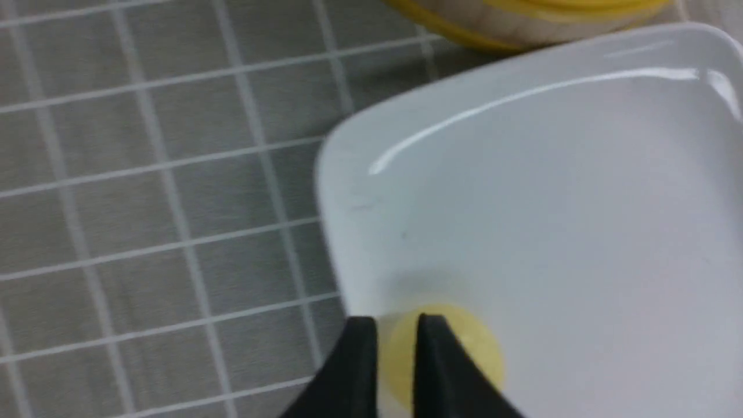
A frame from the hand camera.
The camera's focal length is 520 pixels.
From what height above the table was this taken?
The camera is at 10.6 inches.
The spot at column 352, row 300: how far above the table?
Its height is 0.7 inches.
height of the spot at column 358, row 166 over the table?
Its height is 0.8 inches.
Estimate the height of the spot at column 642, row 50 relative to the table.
Its height is 0.8 inches.
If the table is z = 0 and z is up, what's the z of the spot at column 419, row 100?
It's 0.9 inches up.
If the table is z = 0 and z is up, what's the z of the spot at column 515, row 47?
Its height is 0.7 inches.
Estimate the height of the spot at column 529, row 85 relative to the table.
Its height is 0.7 inches.
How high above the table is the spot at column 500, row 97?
It's 0.6 inches up.
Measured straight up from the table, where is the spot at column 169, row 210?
Its height is 0.0 inches.
